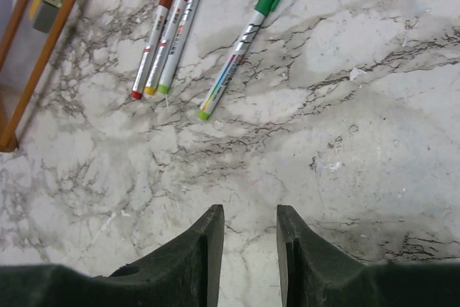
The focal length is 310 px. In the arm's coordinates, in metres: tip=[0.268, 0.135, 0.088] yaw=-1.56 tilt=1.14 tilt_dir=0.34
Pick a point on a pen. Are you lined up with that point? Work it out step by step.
Pen: at (157, 21)
Spot straight below the gripper: (317, 214)
Gap right in the image: about -0.165 m
Gap up in the image: about 0.203 m
Image right, in the arm's axes = (cos(yaw), sin(yaw)) = (cos(-1.56), sin(-1.56)) = (0.011, -1.000)
Image up, in the arm's axes = (-sin(yaw), cos(yaw)) = (1.000, 0.011)
Move = gap right * image right + gap up * image up = -0.165 * (0.011, -1.000) + 0.203 * (1.000, 0.011) = (0.201, 0.167) m
Target = tip + move = (0.268, 0.135) + (0.201, 0.167) = (0.469, 0.302) m
Length of the move = sqrt(0.201^2 + 0.167^2) = 0.261 m
Lined up (within 0.02 m)? 0.261 >= 0.02, so no
